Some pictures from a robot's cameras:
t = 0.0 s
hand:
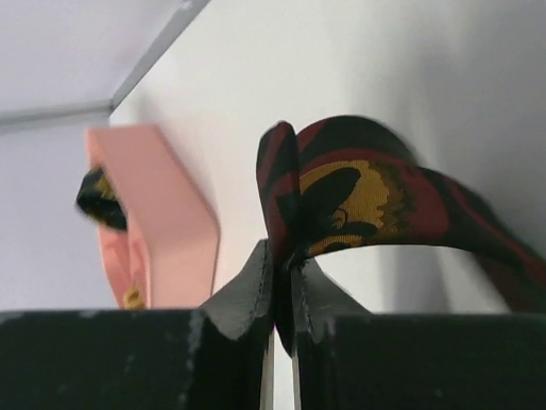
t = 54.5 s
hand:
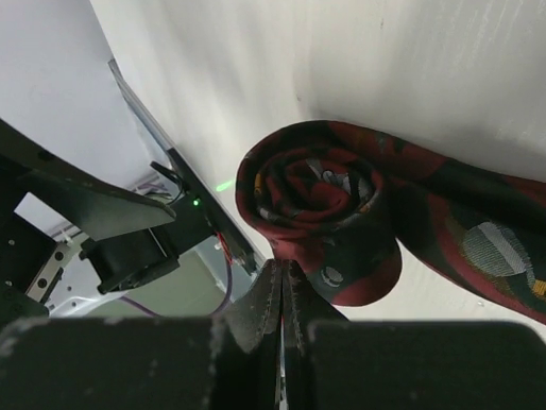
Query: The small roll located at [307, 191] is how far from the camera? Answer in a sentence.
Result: The small roll located at [307, 191] is at a depth of 157 millimetres.
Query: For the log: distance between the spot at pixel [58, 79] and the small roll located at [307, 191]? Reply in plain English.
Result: Straight-line distance, the spot at pixel [58, 79] to the small roll located at [307, 191]: 595 millimetres.
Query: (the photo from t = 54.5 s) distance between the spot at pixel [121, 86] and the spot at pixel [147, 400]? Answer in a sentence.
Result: The real-world distance between the spot at pixel [121, 86] and the spot at pixel [147, 400] is approximately 697 millimetres.
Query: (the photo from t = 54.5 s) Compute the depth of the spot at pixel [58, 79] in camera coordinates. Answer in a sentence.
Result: From the lens, the spot at pixel [58, 79] is about 613 millimetres away.
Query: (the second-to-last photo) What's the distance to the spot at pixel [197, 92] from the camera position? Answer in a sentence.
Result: Measured from the camera, the spot at pixel [197, 92] is 433 millimetres away.
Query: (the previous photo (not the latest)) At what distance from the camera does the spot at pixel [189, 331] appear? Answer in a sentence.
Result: The depth of the spot at pixel [189, 331] is 39 millimetres.
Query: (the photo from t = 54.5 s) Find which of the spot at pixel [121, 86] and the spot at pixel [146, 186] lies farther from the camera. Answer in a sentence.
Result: Out of the spot at pixel [121, 86] and the spot at pixel [146, 186], the one further from the camera is the spot at pixel [146, 186].
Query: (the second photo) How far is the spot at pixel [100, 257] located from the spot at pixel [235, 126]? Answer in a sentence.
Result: The spot at pixel [235, 126] lies at a distance from the spot at pixel [100, 257] of about 268 millimetres.
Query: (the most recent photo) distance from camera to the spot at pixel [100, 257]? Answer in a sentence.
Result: Seen from the camera, the spot at pixel [100, 257] lies at a depth of 478 millimetres.
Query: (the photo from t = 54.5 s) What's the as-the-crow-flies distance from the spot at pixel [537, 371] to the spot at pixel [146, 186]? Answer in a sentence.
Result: From the spot at pixel [537, 371] to the spot at pixel [146, 186] it is 865 millimetres.
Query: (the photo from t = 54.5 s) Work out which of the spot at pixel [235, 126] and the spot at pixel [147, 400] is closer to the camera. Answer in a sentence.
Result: Comparing the spot at pixel [235, 126] and the spot at pixel [147, 400], the smaller distance from the camera belongs to the spot at pixel [147, 400].
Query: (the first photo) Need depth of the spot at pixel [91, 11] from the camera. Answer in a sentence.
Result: The depth of the spot at pixel [91, 11] is 395 millimetres.
